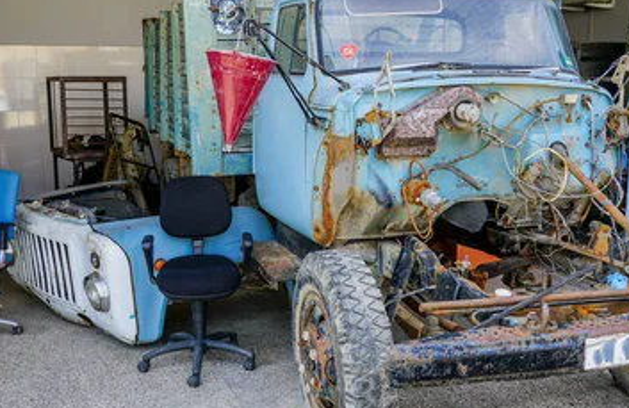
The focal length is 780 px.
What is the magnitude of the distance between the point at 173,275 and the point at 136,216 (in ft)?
5.80

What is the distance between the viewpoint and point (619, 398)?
4092mm

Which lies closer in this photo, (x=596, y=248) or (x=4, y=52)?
(x=596, y=248)

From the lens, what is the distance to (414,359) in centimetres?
286

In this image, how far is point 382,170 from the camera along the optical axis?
3592mm

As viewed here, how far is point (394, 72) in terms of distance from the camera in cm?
385

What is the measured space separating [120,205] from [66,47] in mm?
4299

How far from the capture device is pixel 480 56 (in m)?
4.12

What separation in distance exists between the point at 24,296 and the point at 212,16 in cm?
262

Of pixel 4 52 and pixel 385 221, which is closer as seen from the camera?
pixel 385 221

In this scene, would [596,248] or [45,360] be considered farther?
[45,360]

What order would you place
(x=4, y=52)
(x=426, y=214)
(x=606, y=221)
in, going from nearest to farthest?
1. (x=426, y=214)
2. (x=606, y=221)
3. (x=4, y=52)

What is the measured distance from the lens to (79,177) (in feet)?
28.2

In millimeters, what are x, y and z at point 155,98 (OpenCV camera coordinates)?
(-1420, -940, 6978)

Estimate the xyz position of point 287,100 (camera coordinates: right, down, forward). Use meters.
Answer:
(-0.15, -0.56, 4.27)

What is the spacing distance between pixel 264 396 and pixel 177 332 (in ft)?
3.31

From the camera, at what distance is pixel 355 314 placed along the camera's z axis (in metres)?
3.07

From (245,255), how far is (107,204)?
203 cm

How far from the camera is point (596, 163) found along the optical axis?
391cm

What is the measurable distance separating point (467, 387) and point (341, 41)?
77.2 inches

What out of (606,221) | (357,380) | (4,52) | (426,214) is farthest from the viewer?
(4,52)

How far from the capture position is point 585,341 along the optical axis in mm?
2930

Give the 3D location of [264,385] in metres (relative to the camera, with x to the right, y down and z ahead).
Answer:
(-0.27, 0.99, 4.27)
